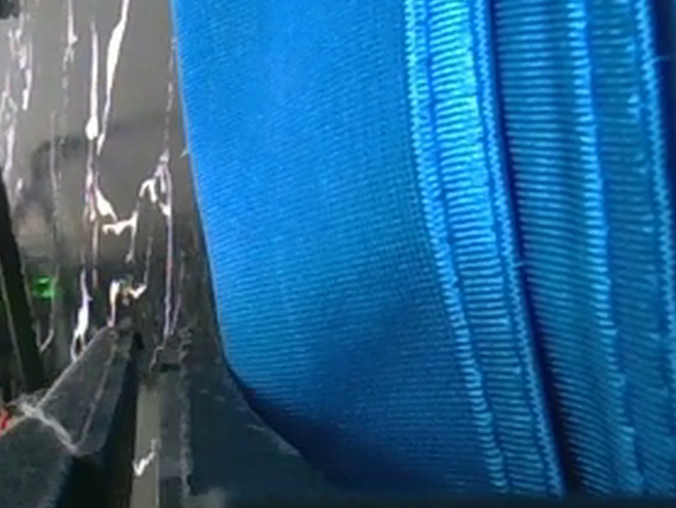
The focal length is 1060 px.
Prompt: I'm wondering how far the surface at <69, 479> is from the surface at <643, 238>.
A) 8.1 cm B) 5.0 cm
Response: B

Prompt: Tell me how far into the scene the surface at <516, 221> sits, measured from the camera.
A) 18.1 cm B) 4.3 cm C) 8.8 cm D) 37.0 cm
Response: C

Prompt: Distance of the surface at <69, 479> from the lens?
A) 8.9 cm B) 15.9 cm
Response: A

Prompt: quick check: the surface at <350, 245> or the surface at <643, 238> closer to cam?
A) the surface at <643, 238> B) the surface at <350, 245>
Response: A

